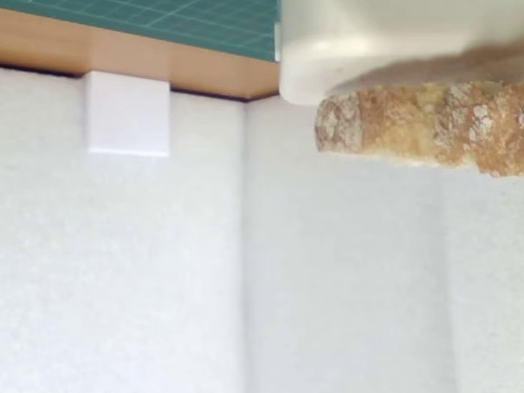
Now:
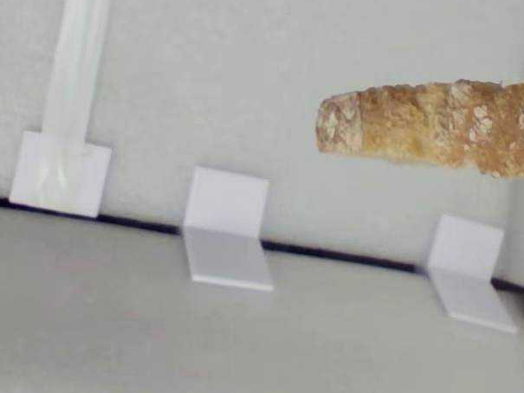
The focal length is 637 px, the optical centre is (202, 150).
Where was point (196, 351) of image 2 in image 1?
out of view
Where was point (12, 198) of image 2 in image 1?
out of view
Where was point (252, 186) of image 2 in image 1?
out of view
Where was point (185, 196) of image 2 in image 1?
out of view
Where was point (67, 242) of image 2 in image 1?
out of view
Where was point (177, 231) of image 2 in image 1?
out of view
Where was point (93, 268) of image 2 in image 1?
out of view
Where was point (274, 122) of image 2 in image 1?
out of view
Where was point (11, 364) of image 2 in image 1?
out of view
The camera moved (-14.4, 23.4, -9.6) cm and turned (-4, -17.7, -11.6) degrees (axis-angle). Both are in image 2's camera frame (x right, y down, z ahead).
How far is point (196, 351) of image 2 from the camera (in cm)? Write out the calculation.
Same point in image 1: out of view, so can't triangulate
Depth ≈ 48.5 cm
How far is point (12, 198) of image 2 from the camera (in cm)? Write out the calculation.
Same point in image 1: out of view, so can't triangulate
Depth ≈ 53.6 cm
